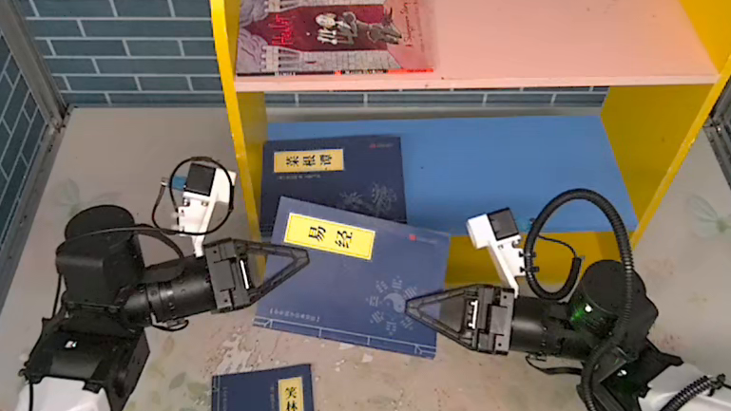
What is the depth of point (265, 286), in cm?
67.6
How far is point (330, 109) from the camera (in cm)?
128.4
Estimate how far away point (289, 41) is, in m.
0.726
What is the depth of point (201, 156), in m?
0.656
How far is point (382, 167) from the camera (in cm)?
92.7
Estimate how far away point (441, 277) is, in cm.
73.1
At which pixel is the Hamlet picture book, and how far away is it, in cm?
(308, 28), 73.8 cm
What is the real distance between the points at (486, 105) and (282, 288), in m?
0.714
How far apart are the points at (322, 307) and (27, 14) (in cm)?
76.2
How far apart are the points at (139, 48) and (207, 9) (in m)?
0.597
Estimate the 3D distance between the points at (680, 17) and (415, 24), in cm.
29.8
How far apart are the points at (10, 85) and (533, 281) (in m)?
0.915
